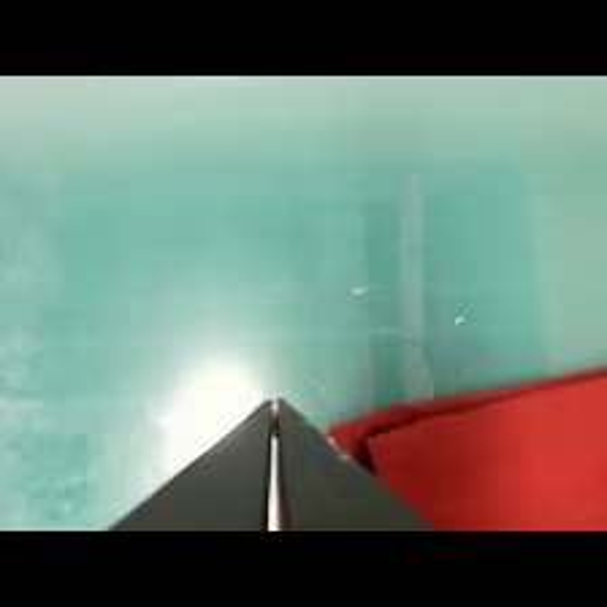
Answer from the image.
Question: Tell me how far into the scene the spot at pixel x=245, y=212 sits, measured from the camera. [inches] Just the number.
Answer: 20.4

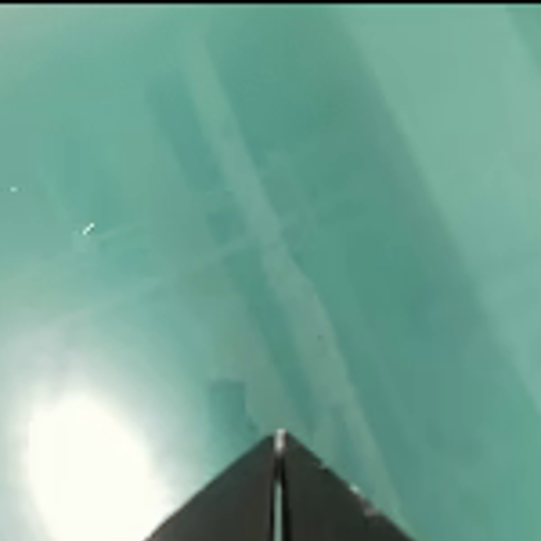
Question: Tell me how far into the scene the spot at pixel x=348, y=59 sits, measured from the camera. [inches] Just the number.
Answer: 19.5

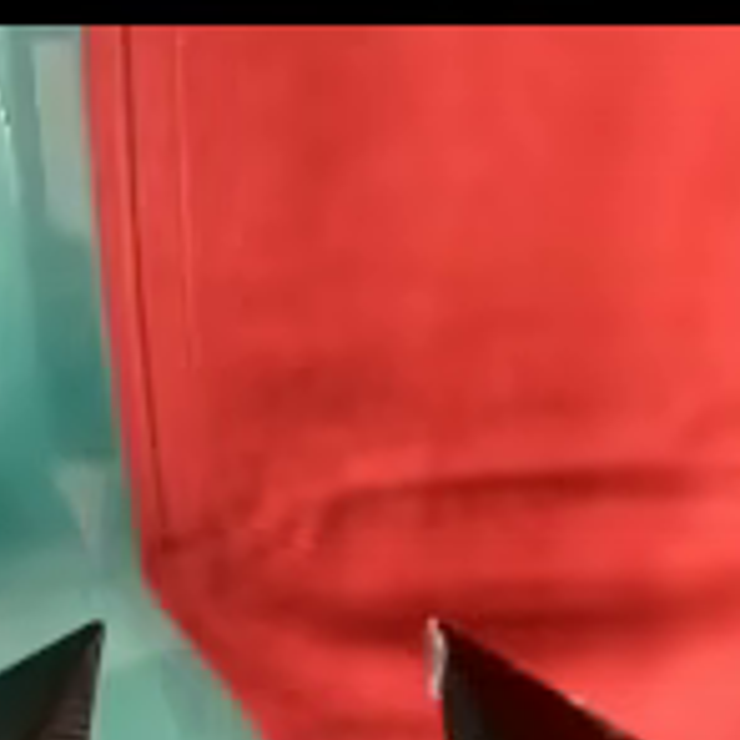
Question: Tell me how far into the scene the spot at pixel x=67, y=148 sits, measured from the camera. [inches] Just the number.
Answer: 6.1

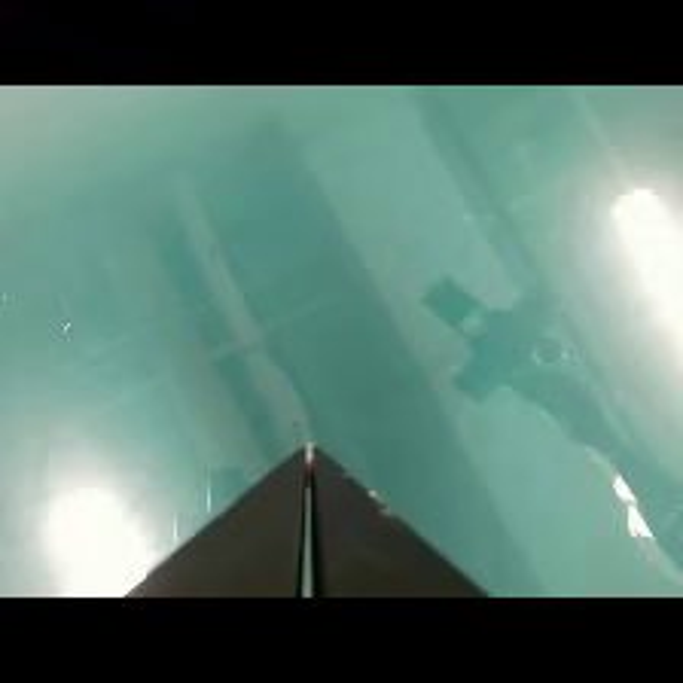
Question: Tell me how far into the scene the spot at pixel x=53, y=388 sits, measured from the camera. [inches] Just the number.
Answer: 18.6

